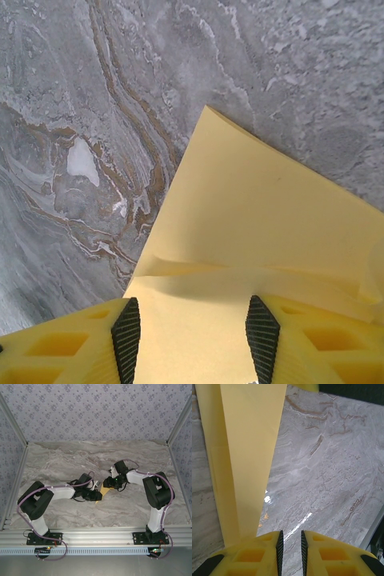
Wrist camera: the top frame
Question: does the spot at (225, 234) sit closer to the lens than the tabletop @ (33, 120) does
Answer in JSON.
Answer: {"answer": true}

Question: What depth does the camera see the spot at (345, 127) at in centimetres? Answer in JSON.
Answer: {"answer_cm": 7.0}

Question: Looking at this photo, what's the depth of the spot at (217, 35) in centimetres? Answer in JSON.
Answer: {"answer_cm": 8.4}

